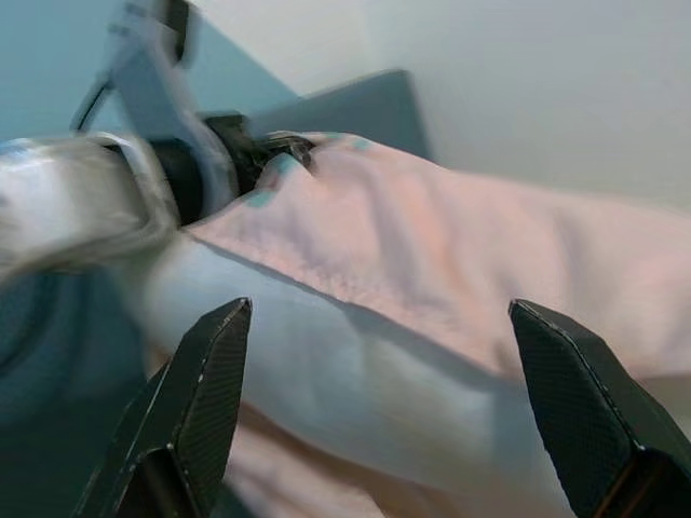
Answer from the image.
1. Along the viewing direction, how far away is pixel (239,363)? Measure in millimetres. Just the number.
99
2. Estimate the distance from the camera to pixel (355,49). Measure in millimetres. Just the number.
896
3. What is the depth value of pixel (581,369)? Measure in millimetres. Just the number.
80
4. Let me know the depth of pixel (206,269). Measure in millimetres. Just the number.
179
